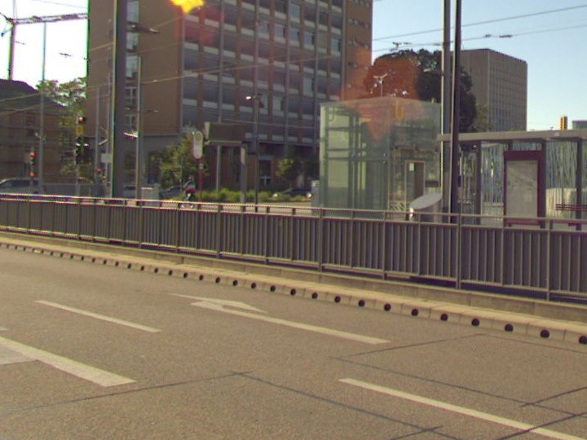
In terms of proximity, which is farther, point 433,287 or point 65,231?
point 65,231

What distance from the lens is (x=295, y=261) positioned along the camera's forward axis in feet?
42.7

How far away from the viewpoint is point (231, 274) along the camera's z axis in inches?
562

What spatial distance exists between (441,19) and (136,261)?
12637mm

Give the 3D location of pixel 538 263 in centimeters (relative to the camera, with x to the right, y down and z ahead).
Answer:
(287, 51, 929)

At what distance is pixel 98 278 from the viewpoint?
608 inches

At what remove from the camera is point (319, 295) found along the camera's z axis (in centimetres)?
1195

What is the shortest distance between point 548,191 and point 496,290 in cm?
1301

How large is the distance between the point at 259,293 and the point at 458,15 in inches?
201

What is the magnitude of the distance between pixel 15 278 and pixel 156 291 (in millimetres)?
3333

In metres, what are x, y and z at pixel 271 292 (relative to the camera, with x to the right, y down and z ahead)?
(-0.27, 1.04, 12.55)

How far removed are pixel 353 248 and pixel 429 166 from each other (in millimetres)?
17505

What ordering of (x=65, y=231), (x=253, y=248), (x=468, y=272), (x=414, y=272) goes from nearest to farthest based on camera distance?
(x=468, y=272) → (x=414, y=272) → (x=253, y=248) → (x=65, y=231)

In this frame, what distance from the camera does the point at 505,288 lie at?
9727 millimetres

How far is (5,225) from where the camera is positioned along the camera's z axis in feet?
74.9

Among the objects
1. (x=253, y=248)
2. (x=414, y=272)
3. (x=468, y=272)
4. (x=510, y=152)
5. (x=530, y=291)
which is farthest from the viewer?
(x=510, y=152)

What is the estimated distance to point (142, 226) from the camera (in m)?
17.1

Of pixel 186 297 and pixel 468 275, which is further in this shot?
pixel 186 297

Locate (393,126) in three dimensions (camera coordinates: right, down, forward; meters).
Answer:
(3.39, -3.06, 27.54)

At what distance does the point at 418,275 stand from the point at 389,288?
1.86ft

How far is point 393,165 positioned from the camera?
27480 mm

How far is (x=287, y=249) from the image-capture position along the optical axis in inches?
522

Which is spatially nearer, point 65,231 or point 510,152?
point 65,231
